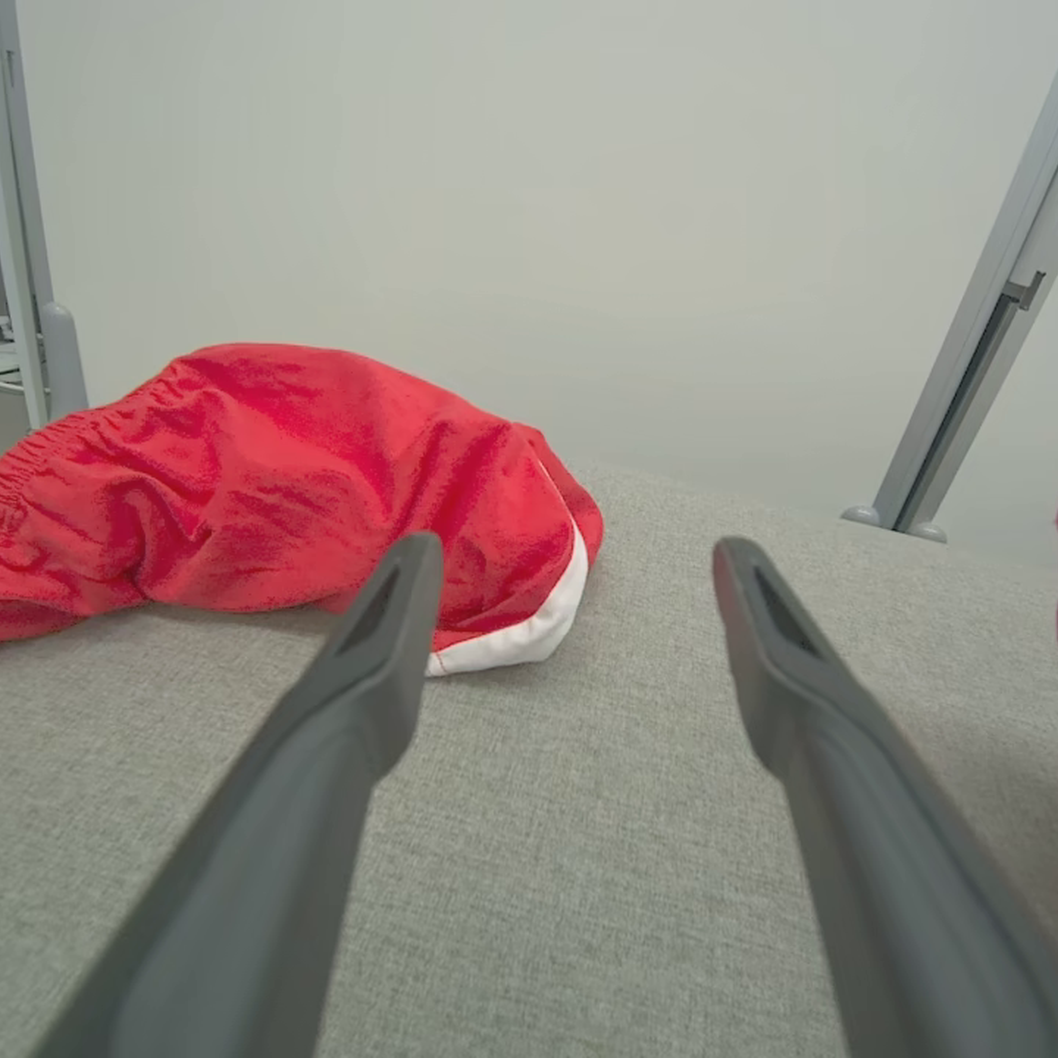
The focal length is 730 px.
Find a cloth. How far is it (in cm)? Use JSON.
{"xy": [218, 494], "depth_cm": 25.6}
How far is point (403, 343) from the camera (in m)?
0.790
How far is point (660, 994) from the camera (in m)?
0.190
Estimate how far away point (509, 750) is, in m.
0.248
